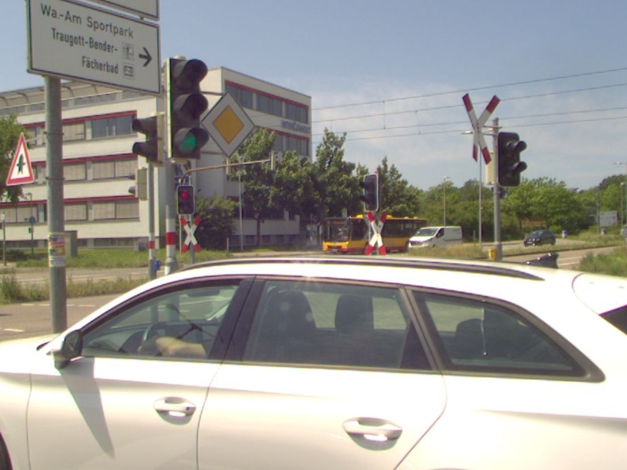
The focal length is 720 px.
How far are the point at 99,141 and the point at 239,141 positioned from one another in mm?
51053

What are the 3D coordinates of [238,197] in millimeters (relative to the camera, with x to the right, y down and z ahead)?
(-6369, -3018, 59777)

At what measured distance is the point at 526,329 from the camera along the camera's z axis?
10.1 ft

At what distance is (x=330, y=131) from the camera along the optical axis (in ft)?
222

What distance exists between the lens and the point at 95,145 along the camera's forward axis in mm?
57087

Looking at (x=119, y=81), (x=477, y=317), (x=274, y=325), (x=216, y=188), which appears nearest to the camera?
(x=477, y=317)

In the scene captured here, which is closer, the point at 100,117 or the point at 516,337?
the point at 516,337

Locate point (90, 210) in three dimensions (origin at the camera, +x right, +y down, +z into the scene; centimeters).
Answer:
(-1830, -192, 5750)

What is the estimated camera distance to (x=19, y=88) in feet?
215

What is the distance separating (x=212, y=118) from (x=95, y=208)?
51373 mm

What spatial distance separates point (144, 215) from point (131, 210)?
136 cm

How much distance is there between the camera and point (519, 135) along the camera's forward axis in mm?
13875

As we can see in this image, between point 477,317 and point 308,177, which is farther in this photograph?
point 308,177

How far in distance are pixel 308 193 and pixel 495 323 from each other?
5646 cm

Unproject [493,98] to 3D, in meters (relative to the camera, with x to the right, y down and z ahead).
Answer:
(3.20, -2.36, 13.10)

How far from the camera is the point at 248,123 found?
29.6ft

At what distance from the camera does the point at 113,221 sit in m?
56.5

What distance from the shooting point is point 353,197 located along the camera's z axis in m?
64.0

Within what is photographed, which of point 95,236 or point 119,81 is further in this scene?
point 95,236

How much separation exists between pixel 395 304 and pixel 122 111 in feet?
184

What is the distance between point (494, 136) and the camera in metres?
13.9

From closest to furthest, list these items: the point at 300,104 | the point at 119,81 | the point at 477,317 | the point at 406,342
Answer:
the point at 477,317
the point at 406,342
the point at 119,81
the point at 300,104

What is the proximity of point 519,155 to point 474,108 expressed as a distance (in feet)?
4.40
